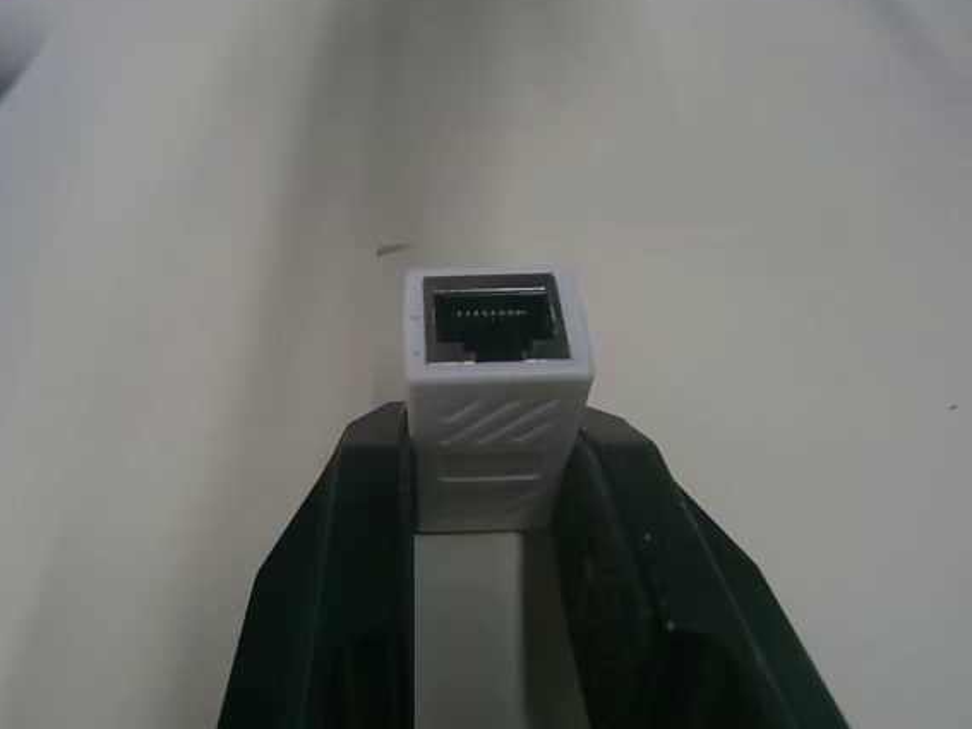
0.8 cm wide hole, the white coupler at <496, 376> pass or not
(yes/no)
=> No.
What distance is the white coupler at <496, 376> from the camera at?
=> About 0.072 m.
